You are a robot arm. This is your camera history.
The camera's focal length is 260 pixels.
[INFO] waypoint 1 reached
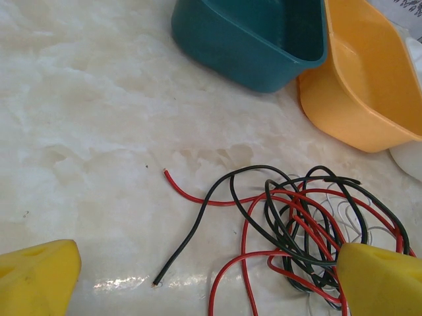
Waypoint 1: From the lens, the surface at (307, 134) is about 0.303 m away.
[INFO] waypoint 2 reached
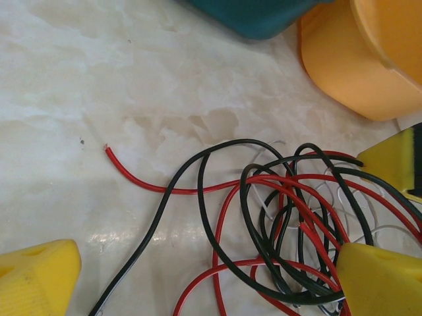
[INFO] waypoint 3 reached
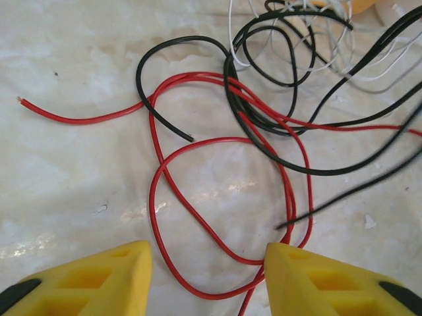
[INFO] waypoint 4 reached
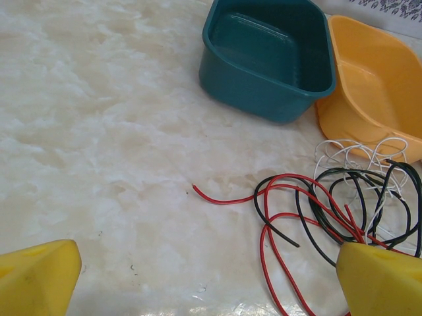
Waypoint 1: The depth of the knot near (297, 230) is 0.231 m.
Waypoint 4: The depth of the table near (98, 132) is 0.253 m.
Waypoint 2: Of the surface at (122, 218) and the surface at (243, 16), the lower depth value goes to the surface at (122, 218).
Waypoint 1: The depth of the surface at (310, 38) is 0.294 m.
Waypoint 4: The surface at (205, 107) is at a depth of 0.311 m.
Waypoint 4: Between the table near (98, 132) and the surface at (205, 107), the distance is 0.125 m.
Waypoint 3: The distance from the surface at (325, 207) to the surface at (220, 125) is 0.106 m.
